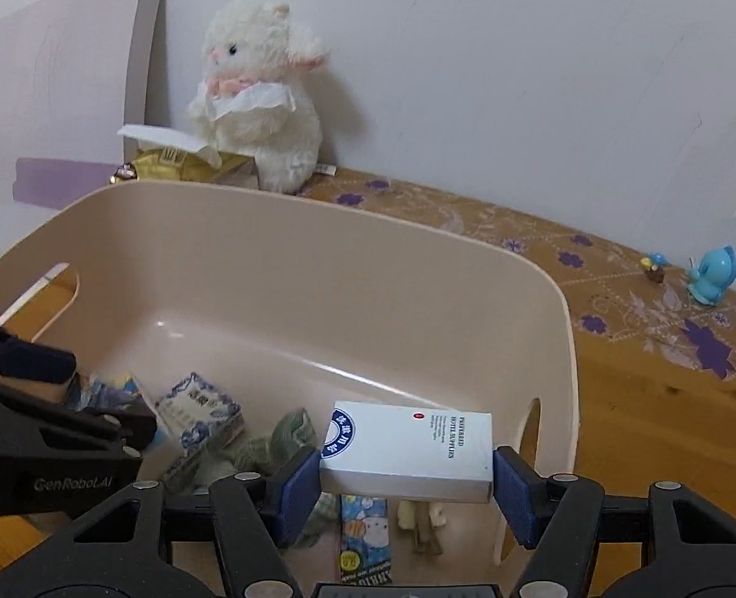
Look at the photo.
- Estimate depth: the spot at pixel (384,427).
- Close to 5.7 in.
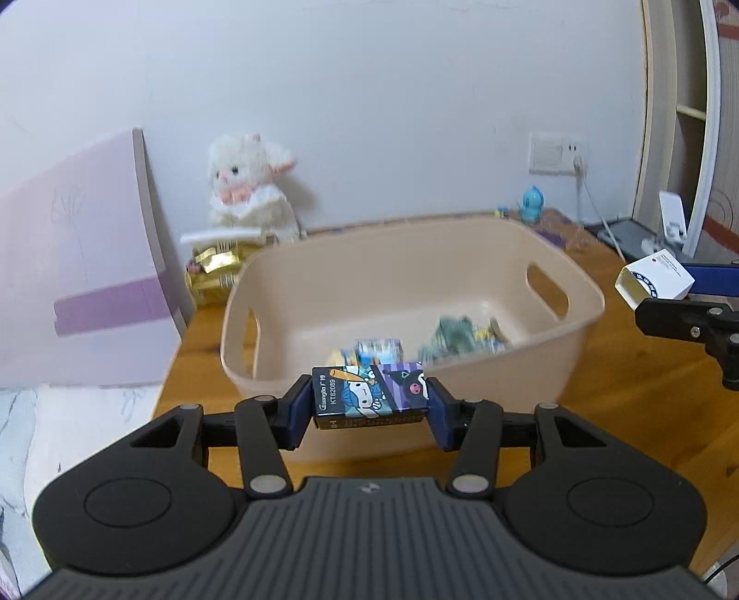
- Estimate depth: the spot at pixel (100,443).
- Close to 20.9 in.
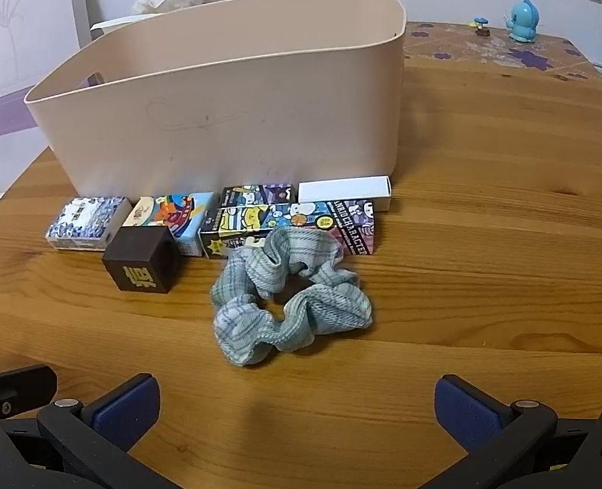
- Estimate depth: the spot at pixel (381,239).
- Close to 11.1 in.
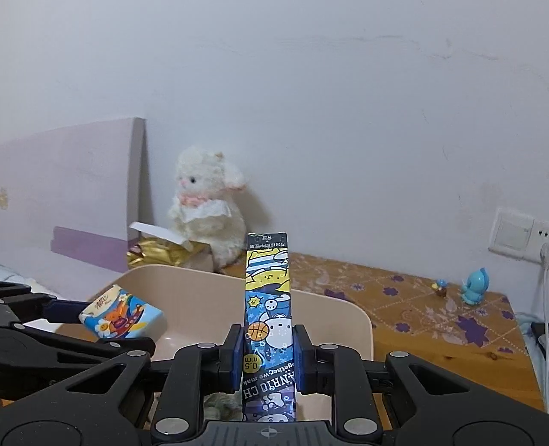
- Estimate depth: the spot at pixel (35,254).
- Close to 35.5 in.
